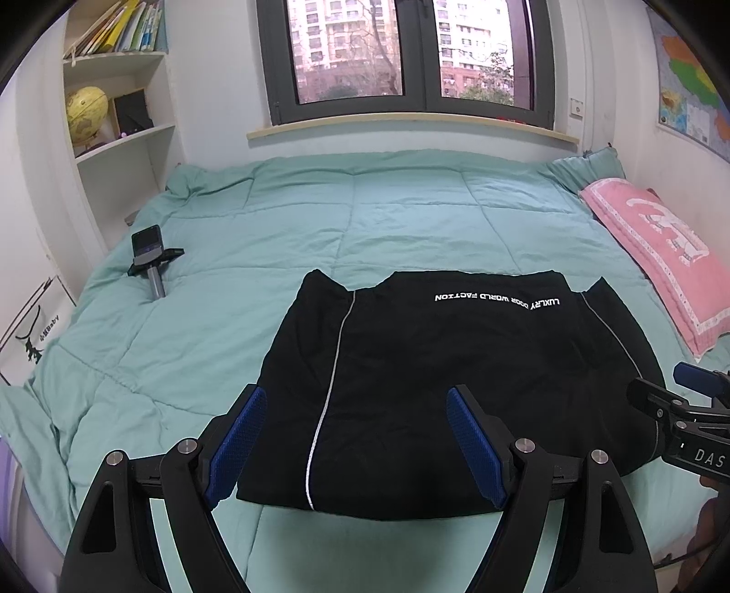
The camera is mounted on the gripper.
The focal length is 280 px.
Q: Give a pixel on a black garment, and its distance along the optical axis in inches.
A: (437, 383), 10.3 in
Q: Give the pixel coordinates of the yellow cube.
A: yellow cube not found
Q: Point to a green quilt.
A: (256, 237)
